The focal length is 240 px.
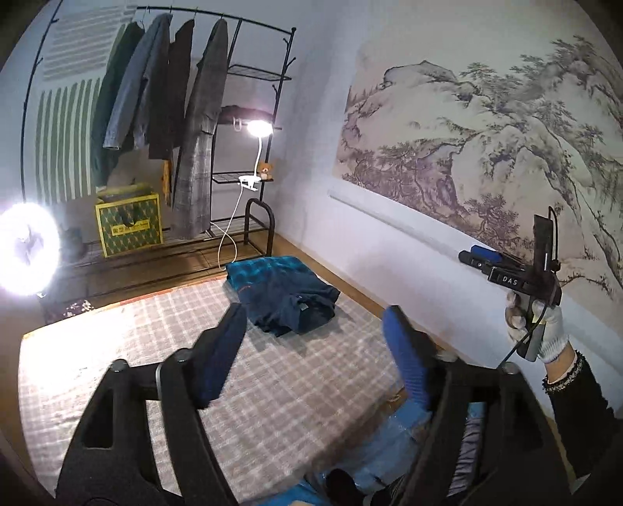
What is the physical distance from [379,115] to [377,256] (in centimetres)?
78.8

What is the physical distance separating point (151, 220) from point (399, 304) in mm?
1366

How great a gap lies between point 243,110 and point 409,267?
116.2cm

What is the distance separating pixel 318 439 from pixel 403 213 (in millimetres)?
1054

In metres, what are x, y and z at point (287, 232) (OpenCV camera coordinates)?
(-0.199, -0.128, 1.933)

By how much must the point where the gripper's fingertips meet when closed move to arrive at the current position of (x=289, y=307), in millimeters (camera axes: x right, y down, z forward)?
(-66, 136, 543)

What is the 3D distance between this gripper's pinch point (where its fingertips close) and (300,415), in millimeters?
443

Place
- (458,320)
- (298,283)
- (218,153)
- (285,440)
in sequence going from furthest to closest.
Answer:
(218,153) → (458,320) → (298,283) → (285,440)

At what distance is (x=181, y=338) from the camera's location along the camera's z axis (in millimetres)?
536

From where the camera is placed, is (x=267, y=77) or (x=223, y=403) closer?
(x=223, y=403)

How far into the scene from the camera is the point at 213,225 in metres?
1.382

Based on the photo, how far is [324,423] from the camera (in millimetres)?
417

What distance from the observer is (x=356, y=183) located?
51.85 inches

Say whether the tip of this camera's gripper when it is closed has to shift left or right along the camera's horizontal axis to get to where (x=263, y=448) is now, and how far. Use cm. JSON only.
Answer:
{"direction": "left", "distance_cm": 9.5}

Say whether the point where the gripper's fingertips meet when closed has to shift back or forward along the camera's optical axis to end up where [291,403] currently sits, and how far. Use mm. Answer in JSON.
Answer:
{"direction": "forward", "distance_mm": 322}

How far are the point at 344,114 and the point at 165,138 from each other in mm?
1013

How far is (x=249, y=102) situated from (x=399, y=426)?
6.448ft

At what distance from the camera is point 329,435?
39.1 centimetres

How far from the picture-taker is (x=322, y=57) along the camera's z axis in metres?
1.270

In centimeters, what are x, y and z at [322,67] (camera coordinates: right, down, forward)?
(7.4, -123.4, 129.2)

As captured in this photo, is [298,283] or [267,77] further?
[267,77]

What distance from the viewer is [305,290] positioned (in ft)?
2.554

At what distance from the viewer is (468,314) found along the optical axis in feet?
3.141

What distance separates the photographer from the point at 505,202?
746mm

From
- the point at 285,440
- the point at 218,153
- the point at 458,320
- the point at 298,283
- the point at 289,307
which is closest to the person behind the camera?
the point at 285,440

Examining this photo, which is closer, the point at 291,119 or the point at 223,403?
the point at 223,403

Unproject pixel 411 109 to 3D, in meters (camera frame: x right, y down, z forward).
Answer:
(0.488, -0.685, 0.963)
